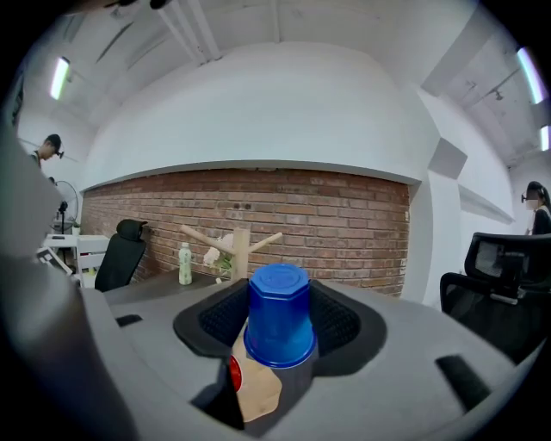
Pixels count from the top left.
Q1. Which is closer to where the photo was taken from, the blue cup at (278, 314) or the spot at (161, 258)?
A1. The blue cup at (278, 314)

Q2. Which is closer to where the photo was taken from, the spot at (306, 289) or the spot at (306, 270)?
A2. The spot at (306, 289)

Q3. Which is closer to where the photo was taken from, the spot at (284, 292) or the spot at (269, 118)?
A3. The spot at (284, 292)

Q4. At what distance from the camera does the spot at (261, 249) appear? Measure in inches.
A4. Approximately 28.4 inches

Q5. Tell me how far it is between the spot at (244, 140) and the blue cup at (278, 314). Measure in inches.
A5. Approximately 30.0 inches

Q6. Give an estimate of the distance between the spot at (306, 270) and the spot at (261, 249). Measure in inches.
A6. Approximately 11.2 inches

Q7. What's the length of the vector from the spot at (306, 289) to the spot at (284, 292)? Measure in inches.
A7. Approximately 0.8 inches

Q8. Compute the depth of the spot at (244, 140) in camera coordinates. Measure in inches.
A8. Approximately 25.3 inches

